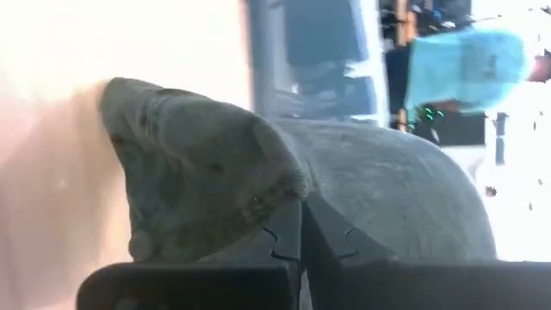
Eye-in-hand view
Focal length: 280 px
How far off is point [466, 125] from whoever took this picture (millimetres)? 2395 millimeters
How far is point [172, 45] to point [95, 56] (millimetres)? 68 millimeters
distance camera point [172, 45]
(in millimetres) 228 millimeters
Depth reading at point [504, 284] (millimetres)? 36 millimeters
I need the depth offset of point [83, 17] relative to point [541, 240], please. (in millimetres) -2456 millimeters
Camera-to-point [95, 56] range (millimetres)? 174 millimeters
